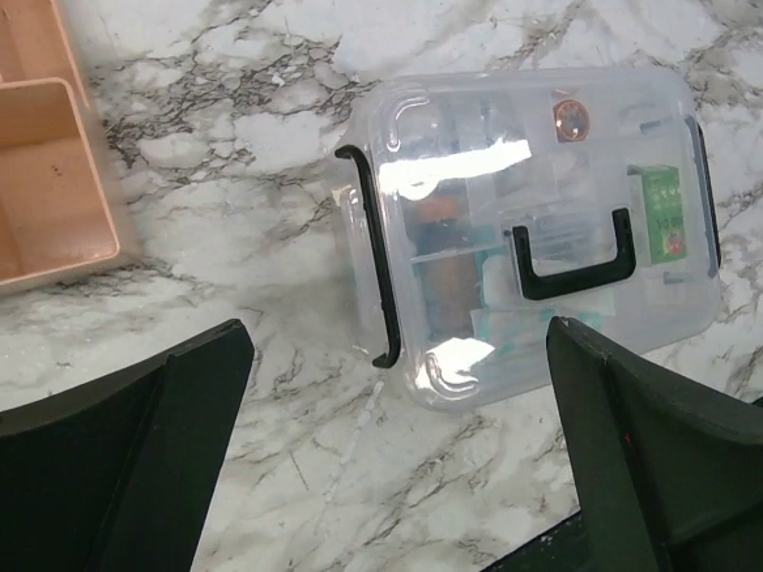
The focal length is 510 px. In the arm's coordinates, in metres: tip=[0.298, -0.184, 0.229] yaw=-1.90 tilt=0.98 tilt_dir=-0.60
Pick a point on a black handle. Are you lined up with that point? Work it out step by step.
Black handle: at (538, 287)
Spot straight below the gripper: (291, 309)
Gap right in the picture ≈ 0.106 m
Gap up in the picture ≈ 0.013 m
Picture right, in the arm's axes = (cos(yaw), sin(yaw)) = (cos(-1.90), sin(-1.90)) = (-0.323, -0.946)
Picture up, in the arm's axes = (-sin(yaw), cos(yaw)) = (0.946, -0.323)
Move = gap right × picture right + gap up × picture up = 0.106 × (-0.323, -0.946) + 0.013 × (0.946, -0.323) = (-0.022, -0.104) m
Target = tip + move = (0.298, -0.184) + (-0.022, -0.104) = (0.276, -0.288) m
Length of the move = √((-0.022)² + (-0.104)²) = 0.106 m
Lined up (within 0.02 m)? 0.106 ≥ 0.02, so no
